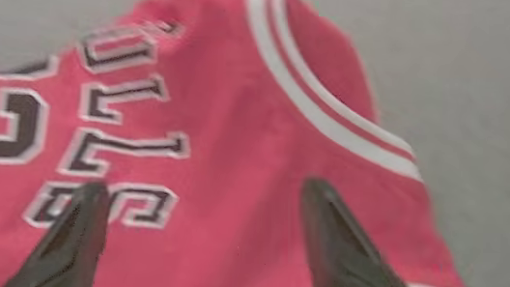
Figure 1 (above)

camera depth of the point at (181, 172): 24 cm
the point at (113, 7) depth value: 34 cm
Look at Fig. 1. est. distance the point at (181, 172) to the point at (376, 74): 14 cm
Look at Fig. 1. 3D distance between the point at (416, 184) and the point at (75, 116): 18 cm
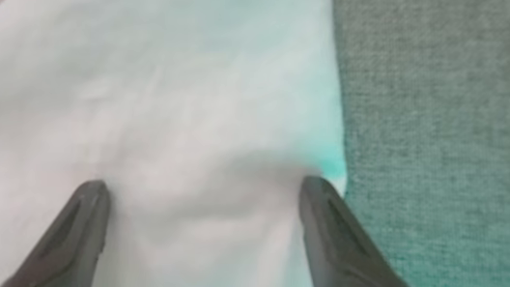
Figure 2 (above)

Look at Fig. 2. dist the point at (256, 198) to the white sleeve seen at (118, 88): 4 cm
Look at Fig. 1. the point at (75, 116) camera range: 25 cm
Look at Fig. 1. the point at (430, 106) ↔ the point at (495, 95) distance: 4 cm
